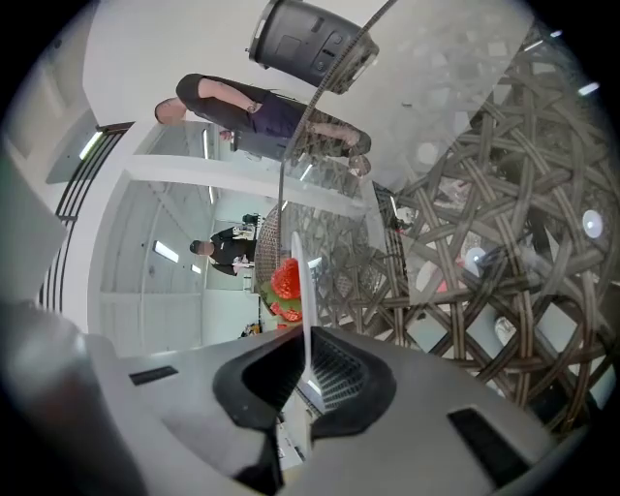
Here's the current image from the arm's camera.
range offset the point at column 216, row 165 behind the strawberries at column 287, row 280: 113.2cm
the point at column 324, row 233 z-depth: 21.5cm
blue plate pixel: Blue plate not found
